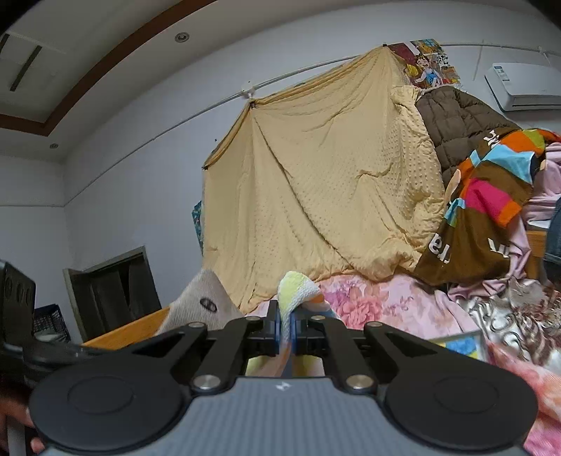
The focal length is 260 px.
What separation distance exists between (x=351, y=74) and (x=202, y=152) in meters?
1.012

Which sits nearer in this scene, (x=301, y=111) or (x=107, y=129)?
(x=301, y=111)

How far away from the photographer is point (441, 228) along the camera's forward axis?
2.193ft

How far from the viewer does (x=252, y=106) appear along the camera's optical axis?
138.0 centimetres

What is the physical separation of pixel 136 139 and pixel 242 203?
111.8 cm

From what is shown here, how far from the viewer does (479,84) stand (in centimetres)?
102.7

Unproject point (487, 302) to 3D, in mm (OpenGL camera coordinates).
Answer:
(468, -133, -453)

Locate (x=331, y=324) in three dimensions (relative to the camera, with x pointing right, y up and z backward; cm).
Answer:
(1.8, -3.0, -9.4)

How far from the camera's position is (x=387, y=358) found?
0.071 metres

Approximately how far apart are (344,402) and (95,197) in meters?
2.400

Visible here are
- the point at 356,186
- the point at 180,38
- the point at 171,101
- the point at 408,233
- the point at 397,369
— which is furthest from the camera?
the point at 171,101

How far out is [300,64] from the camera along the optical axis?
1305 mm

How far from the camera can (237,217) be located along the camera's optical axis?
131.1 cm

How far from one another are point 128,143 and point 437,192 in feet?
6.662

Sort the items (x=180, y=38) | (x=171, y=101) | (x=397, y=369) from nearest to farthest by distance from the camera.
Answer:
(x=397, y=369) < (x=180, y=38) < (x=171, y=101)

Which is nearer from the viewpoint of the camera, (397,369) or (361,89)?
(397,369)

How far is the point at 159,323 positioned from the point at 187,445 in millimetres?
909

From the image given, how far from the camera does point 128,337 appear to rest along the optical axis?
65.2 centimetres

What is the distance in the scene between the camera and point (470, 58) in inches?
39.92

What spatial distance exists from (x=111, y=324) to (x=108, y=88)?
6.545 ft

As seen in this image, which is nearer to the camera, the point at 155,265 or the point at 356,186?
the point at 356,186

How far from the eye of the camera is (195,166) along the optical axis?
151.5 centimetres

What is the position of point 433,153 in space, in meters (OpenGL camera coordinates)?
(0.500, 0.302, -0.729)
